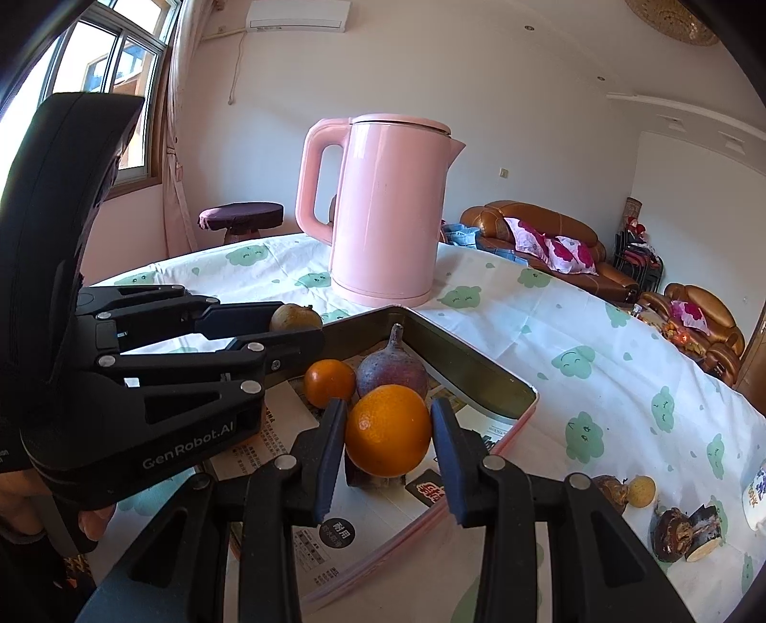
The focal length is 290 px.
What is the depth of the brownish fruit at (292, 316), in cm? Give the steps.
Physical span ≈ 2.6 cm
Endpoints: (271, 317), (319, 315)
Apparent span = √((319 − 271)² + (317 − 315)²) = 48 px
Depth = focal length × physical span ÷ apparent span = 290 × 2.6 ÷ 48 = 15.7 cm
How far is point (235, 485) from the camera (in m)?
0.068
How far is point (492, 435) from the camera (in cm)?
19.2
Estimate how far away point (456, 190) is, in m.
2.412
